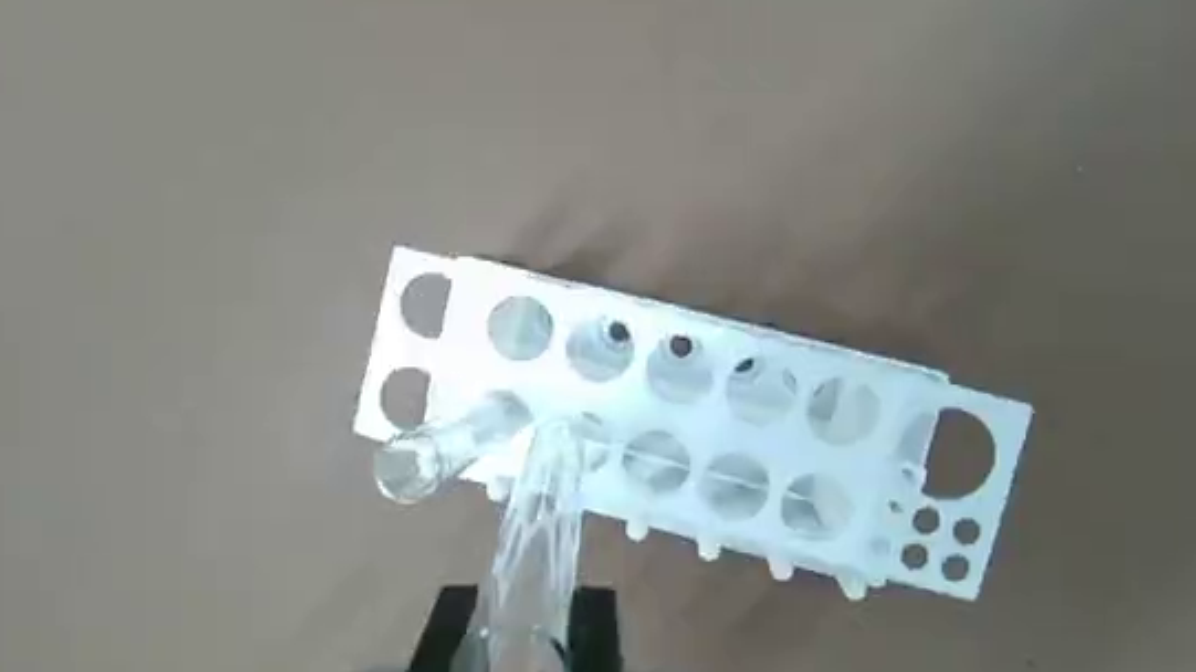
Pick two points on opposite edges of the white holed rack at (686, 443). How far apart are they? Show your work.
True size ≈ 22.2 cm
Opposite edges: (368, 364), (1005, 506)
Size in pixels = √((1005 - 368)² + (506 - 364)²) = 653 px
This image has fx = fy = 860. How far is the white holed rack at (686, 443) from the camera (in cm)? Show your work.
Depth = focal length · true size / size in pixels = 860 · 22.2 / 653 = 29.2 cm
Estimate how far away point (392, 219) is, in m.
0.40
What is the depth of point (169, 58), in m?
0.40
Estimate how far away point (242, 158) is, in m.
0.40
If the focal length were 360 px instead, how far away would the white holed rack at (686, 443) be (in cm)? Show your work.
Depth = focal length · true size / size in pixels = 360 · 22.2 / 653 = 12.2 cm
